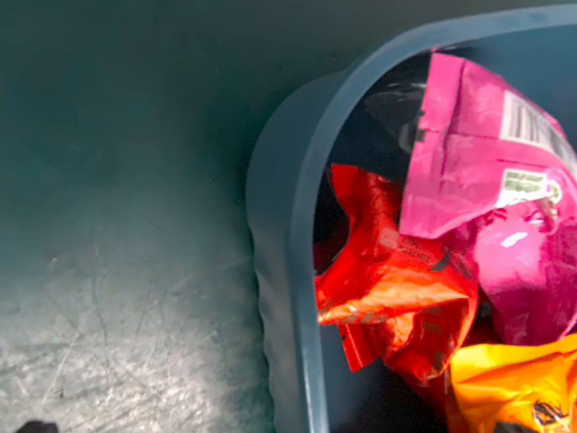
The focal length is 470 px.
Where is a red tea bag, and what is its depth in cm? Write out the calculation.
Pixel: (396, 290)
Edges: (329, 267), (477, 287)
Span in the image = sqrt((477 - 329)^2 + (287 - 267)^2) = 149 px
Real span: about 4.7 cm
Distance = focal length * real span / span in the image = 470 * 4.7 / 149 = 14.8 cm
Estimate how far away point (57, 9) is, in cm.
13.9
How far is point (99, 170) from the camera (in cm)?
14.9
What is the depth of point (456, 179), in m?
0.132
